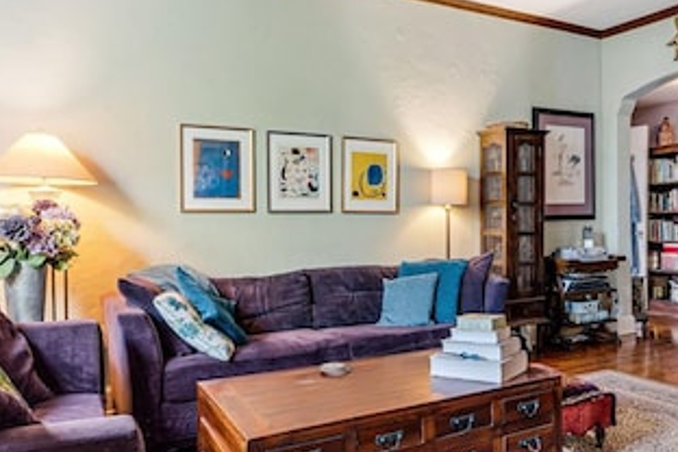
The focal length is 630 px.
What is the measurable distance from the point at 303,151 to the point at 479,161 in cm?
163

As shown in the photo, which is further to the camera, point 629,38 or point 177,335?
point 629,38

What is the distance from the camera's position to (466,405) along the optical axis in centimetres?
239

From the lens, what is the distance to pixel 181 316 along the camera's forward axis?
125 inches

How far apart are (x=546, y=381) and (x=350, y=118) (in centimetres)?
259

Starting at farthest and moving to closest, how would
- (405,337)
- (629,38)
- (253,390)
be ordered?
(629,38), (405,337), (253,390)

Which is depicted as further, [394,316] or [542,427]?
[394,316]

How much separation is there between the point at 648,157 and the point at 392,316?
4.89 metres

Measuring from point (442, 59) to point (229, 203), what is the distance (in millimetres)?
2098

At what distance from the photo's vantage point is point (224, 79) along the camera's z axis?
13.5 feet

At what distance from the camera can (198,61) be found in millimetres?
4039

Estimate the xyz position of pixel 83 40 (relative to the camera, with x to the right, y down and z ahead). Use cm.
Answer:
(-149, -110, 372)

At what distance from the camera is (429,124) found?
494 centimetres

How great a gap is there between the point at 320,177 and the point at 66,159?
5.60 feet

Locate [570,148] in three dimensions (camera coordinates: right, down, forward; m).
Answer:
(2.13, -0.72, 5.62)

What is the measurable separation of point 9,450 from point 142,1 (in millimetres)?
3204

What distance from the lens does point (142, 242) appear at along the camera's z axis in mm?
3945

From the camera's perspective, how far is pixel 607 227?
5810 millimetres

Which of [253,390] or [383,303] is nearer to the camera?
[253,390]

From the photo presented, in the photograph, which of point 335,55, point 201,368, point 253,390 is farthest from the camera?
point 335,55

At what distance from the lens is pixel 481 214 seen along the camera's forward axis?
5225mm

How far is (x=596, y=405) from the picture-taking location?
283 cm

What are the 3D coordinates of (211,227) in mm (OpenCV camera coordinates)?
(-806, -12, 4151)
